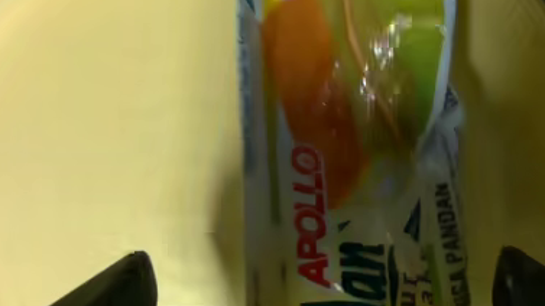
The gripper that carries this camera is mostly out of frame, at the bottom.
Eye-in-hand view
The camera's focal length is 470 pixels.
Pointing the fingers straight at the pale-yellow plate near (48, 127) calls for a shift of 7.2 cm left and 1.7 cm up.
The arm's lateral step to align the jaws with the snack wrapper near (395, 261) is 1.8 cm right.
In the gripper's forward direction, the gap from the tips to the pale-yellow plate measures 4.1 cm.
